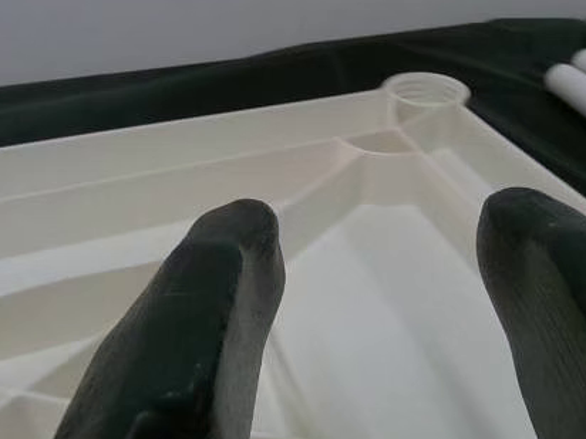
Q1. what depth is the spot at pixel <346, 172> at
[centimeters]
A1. about 30.2 cm

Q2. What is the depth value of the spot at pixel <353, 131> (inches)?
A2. about 13.3 in

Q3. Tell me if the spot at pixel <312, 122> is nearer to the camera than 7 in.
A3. nope

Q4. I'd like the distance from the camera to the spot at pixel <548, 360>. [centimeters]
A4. about 7.4 cm

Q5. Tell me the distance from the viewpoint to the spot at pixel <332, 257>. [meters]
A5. about 0.269 m

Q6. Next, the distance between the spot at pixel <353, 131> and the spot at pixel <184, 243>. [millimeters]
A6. about 266 mm

